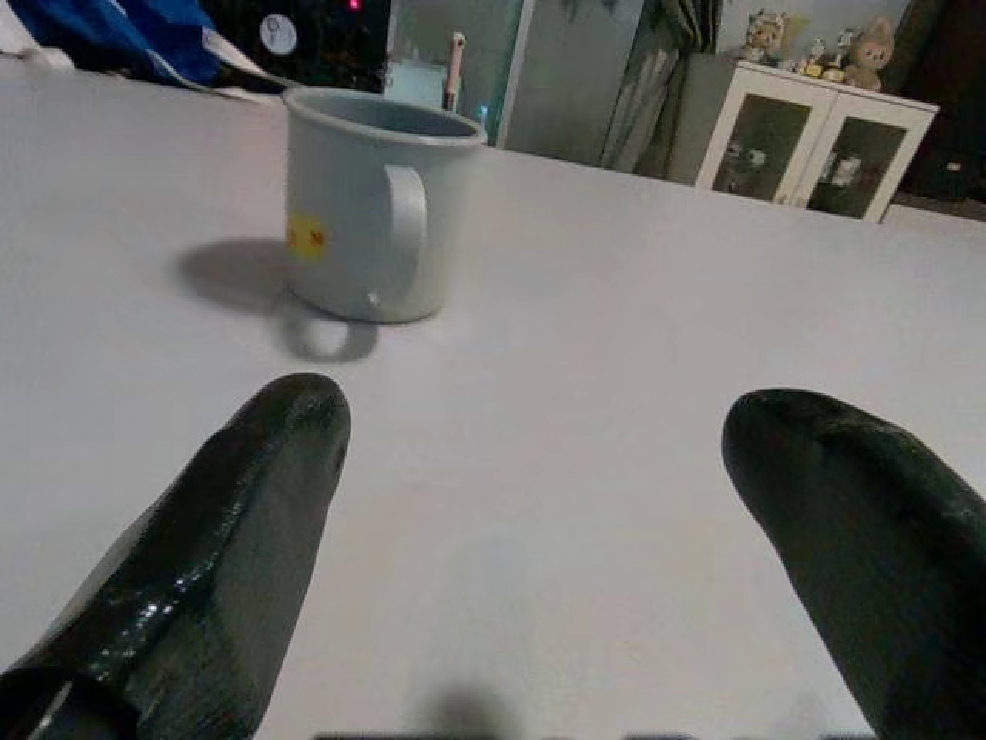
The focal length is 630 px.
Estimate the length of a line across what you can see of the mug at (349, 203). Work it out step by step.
Real size ≈ 7.3 cm
Endpoints: (286, 188), (463, 230)
Apparent size = √((463 - 286)² + (230 - 188)²) = 182 px
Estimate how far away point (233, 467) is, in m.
0.069
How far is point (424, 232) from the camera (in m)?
0.239
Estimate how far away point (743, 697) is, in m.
0.141
